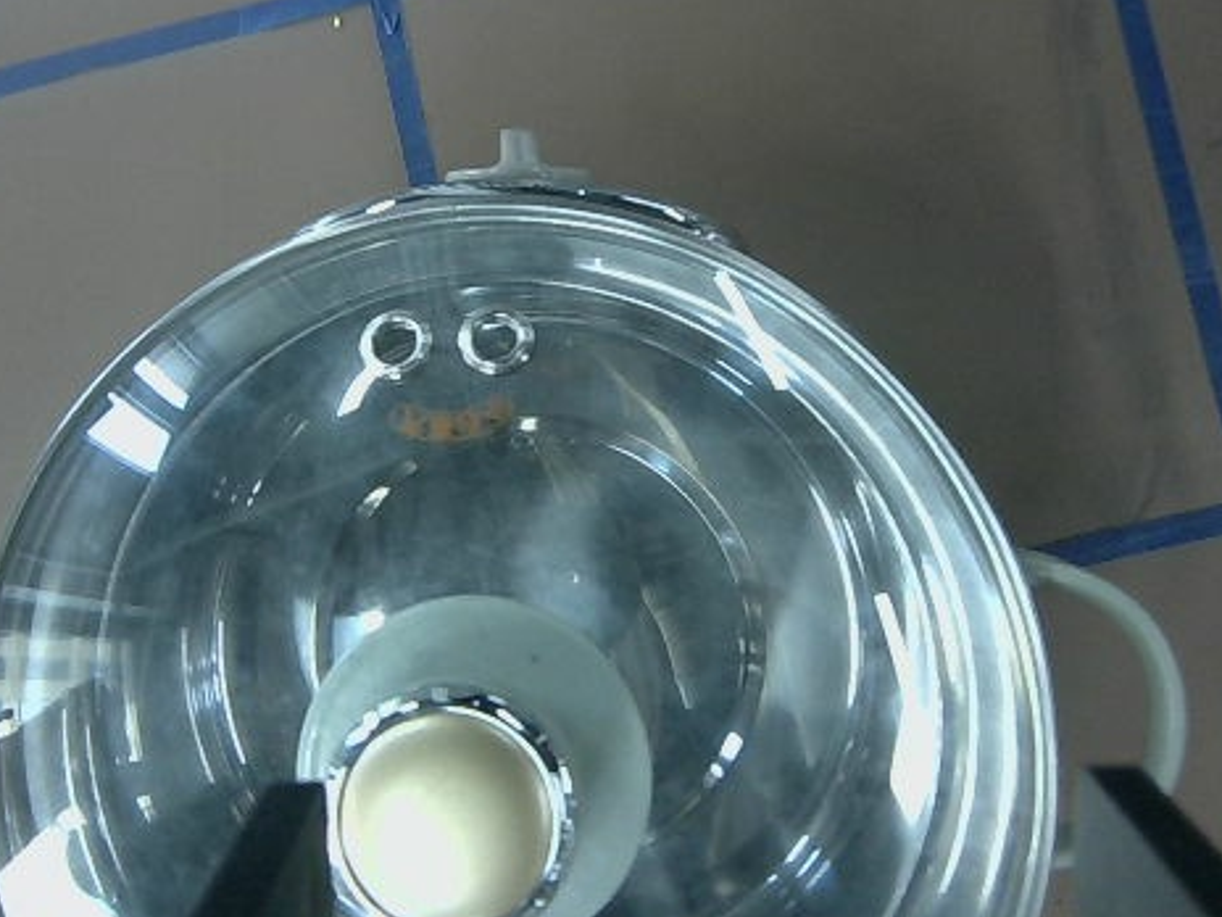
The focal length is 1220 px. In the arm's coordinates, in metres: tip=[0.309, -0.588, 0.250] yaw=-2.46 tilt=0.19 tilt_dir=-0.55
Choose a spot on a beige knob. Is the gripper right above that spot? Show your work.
Beige knob: at (446, 818)
Going straight down, the gripper lands at: (690, 616)
Offset right in the image: about -0.042 m
Offset up in the image: about -0.017 m
Image right, in the arm's axes = (cos(yaw), sin(yaw)) = (cos(-2.46), sin(-2.46)) = (-0.777, -0.630)
Image up, in the arm's axes = (-sin(yaw), cos(yaw)) = (0.630, -0.777)
Move = offset right * image right + offset up * image up = -0.042 * (-0.777, -0.630) + (-0.017) * (0.630, -0.777) = (0.022, 0.040) m
New position = tip + move = (0.309, -0.588) + (0.022, 0.040) = (0.331, -0.548) m
Distance to move = sqrt(0.022^2 + 0.040^2) = 0.046 m
Lined up (within 0.02 m)? 0.046 >= 0.02, so no
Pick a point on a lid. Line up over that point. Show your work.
Lid: at (509, 488)
Going straight down, the gripper lands at: (690, 616)
Offset right in the image: about -0.049 m
Offset up in the image: about 0.036 m
Image right, in the arm's axes = (cos(yaw), sin(yaw)) = (cos(-2.46), sin(-2.46)) = (-0.777, -0.630)
Image up, in the arm's axes = (-sin(yaw), cos(yaw)) = (0.630, -0.777)
Move = offset right * image right + offset up * image up = -0.049 * (-0.777, -0.630) + 0.036 * (0.630, -0.777) = (0.061, 0.003) m
New position = tip + move = (0.309, -0.588) + (0.061, 0.003) = (0.370, -0.585) m
Distance to move = sqrt(0.061^2 + 0.003^2) = 0.061 m
Already lined up (within 0.02 m)? 0.061 >= 0.02, so no
